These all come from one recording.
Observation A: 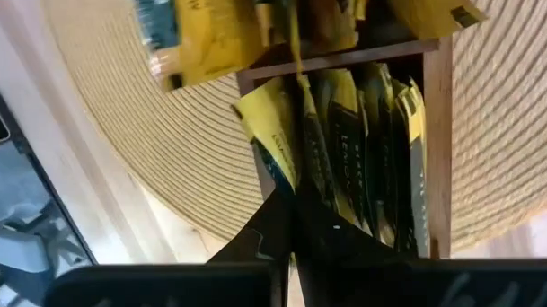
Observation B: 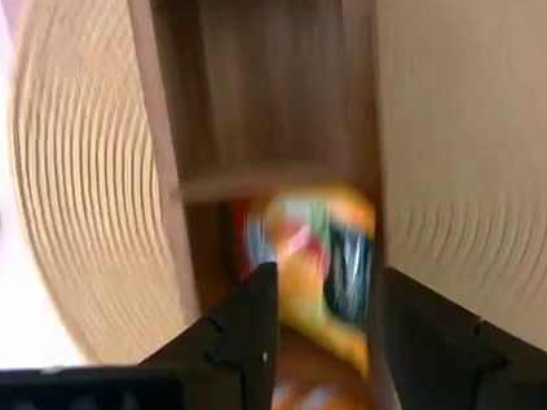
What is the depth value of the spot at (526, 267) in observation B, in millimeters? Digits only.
175
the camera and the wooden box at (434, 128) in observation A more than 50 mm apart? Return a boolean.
true
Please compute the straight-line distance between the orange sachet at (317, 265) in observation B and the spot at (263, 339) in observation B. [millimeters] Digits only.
68
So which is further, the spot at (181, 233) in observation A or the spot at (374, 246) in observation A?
spot at (181, 233) in observation A
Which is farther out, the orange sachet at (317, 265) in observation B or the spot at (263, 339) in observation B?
orange sachet at (317, 265) in observation B
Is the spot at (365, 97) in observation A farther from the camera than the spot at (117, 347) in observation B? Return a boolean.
false
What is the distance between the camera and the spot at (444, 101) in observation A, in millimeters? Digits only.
96
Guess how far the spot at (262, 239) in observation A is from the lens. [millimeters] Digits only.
67
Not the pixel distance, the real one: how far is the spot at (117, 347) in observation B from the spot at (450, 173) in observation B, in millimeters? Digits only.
203
